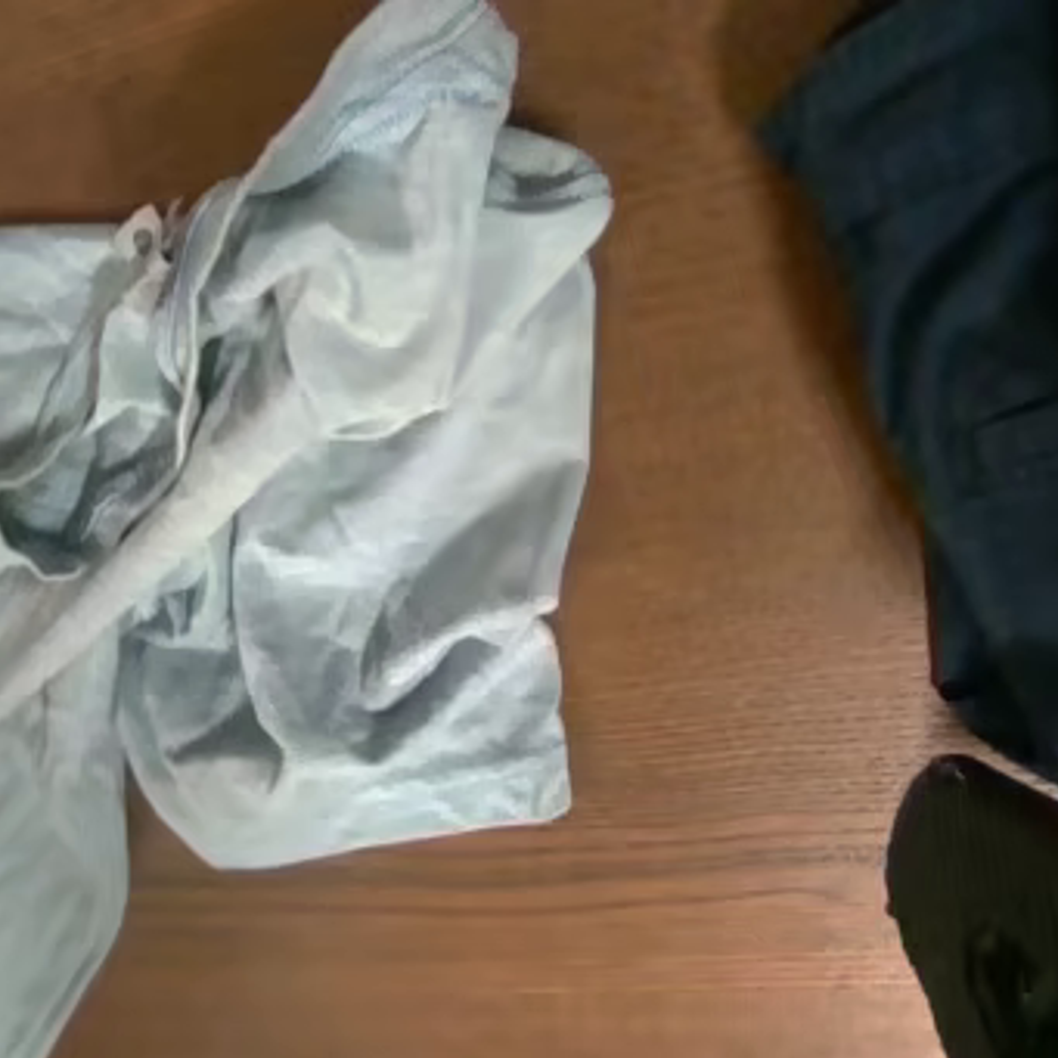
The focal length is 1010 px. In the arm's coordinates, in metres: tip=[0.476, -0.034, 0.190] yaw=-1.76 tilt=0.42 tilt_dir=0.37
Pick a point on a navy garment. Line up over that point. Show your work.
Navy garment: pixel (981, 134)
Where the gripper would land: (581, 624)
Error right in the image: about 0.085 m
Error up in the image: about 0.114 m
Image right, in the arm's axes = (cos(yaw), sin(yaw)) = (cos(-1.76), sin(-1.76)) = (-0.188, -0.982)
Image up, in the arm's axes = (-sin(yaw), cos(yaw)) = (0.982, -0.188)
Move = error right * image right + error up * image up = 0.085 * (-0.188, -0.982) + 0.114 * (0.982, -0.188) = (0.096, -0.105) m
Target = tip + move = (0.476, -0.034) + (0.096, -0.105) = (0.572, -0.139) m
Distance to move = sqrt(0.096^2 + (-0.105)^2) = 0.142 m
Lined up already (within 0.02 m)? 0.142 >= 0.02, so no
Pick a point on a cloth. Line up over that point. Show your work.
Cloth: pixel (38, 507)
Where the gripper would land: (581, 624)
Error right in the image: about -0.158 m
Error up in the image: about 0.033 m
Image right, in the arm's axes = (cos(yaw), sin(yaw)) = (cos(-1.76), sin(-1.76)) = (-0.188, -0.982)
Image up, in the arm's axes = (-sin(yaw), cos(yaw)) = (0.982, -0.188)
Move = error right * image right + error up * image up = -0.158 * (-0.188, -0.982) + 0.033 * (0.982, -0.188) = (0.062, 0.149) m
Target = tip + move = (0.476, -0.034) + (0.062, 0.149) = (0.538, 0.115) m
Distance to move = sqrt(0.062^2 + 0.149^2) = 0.161 m
Lined up already (within 0.02 m)? 0.161 >= 0.02, so no
